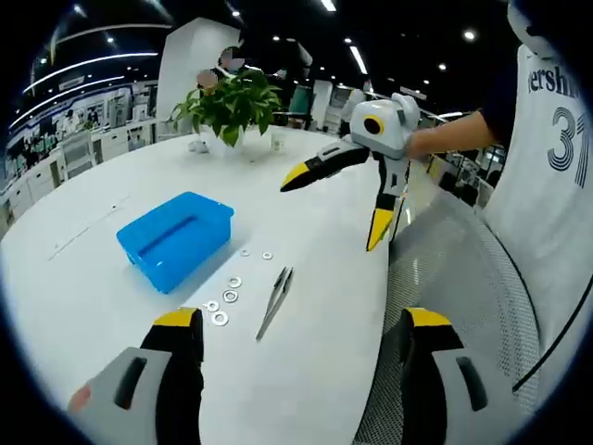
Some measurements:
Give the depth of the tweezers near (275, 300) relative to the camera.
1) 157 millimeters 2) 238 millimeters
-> 2) 238 millimeters
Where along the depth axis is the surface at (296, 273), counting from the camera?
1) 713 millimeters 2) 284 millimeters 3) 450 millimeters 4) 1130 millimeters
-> 2) 284 millimeters
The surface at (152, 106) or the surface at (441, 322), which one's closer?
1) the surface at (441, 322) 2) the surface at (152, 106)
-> 1) the surface at (441, 322)
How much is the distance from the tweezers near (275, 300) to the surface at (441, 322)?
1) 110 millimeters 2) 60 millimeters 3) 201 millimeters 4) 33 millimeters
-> 3) 201 millimeters
